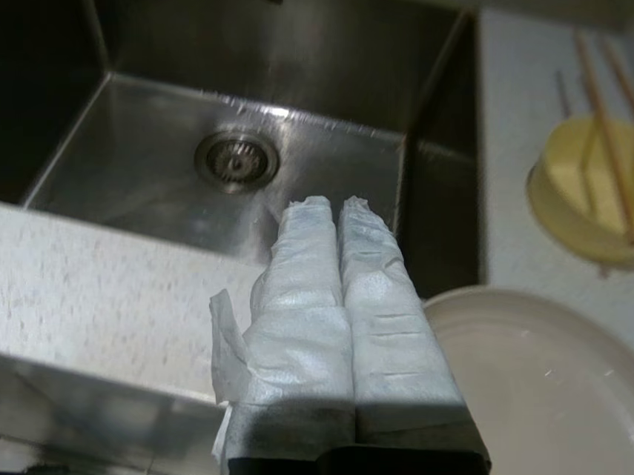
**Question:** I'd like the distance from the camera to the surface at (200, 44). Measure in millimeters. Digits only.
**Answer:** 647

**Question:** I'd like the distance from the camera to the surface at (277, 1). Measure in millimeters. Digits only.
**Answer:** 585

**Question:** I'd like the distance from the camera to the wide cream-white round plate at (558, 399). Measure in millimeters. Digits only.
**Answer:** 293

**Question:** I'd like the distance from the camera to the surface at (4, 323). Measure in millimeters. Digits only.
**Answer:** 276

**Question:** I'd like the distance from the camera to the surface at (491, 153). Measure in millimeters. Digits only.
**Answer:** 436

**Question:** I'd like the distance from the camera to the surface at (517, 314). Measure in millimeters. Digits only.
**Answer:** 313

